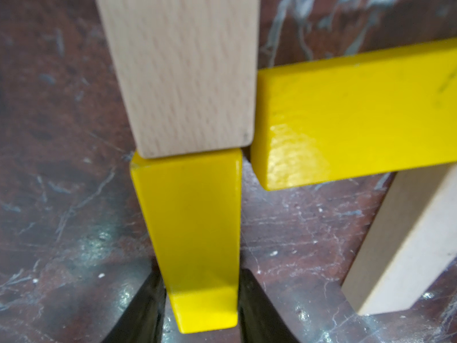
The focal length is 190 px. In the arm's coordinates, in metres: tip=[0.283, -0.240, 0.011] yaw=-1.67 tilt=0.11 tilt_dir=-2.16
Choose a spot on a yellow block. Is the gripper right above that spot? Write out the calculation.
Yellow block: pixel (376, 112)
Spot straight below the gripper: (201, 279)
Error right in the image ≈ 0.042 m
Error up in the image ≈ 0.080 m
Image right, in the arm's axes = (cos(yaw), sin(yaw)) = (cos(-1.67), sin(-1.67)) = (-0.099, -0.995)
Image up, in the arm's axes = (-sin(yaw), cos(yaw)) = (0.995, -0.099)
Move = error right × image right + error up × image up = 0.042 × (-0.099, -0.995) + 0.080 × (0.995, -0.099) = (0.075, -0.050) m
Target = tip + move = (0.283, -0.240) + (0.075, -0.050) = (0.358, -0.290) m
Distance to move = √(0.075² + (-0.050)²) = 0.090 m
Lined up (within 0.02 m)? 0.090 ≥ 0.02, so no
